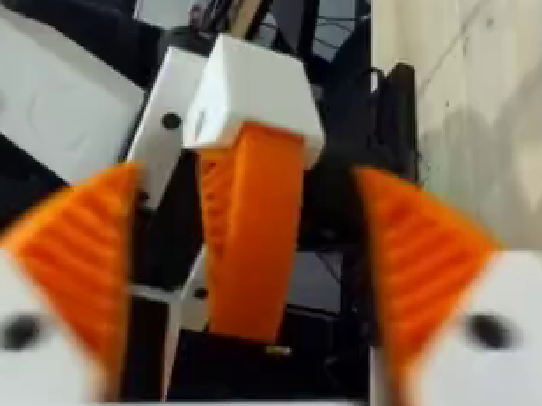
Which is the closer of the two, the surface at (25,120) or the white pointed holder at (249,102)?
The white pointed holder at (249,102) is closer to the camera.

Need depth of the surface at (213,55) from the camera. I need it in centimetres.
Estimated at 19.1 centimetres.

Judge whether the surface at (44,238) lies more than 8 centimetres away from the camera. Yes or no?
Yes

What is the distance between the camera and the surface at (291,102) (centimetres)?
Approximately 16.6 centimetres.

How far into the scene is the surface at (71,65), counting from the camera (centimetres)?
I'd say 26.8 centimetres.

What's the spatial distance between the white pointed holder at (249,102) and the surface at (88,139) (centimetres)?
About 13.7 centimetres apart.

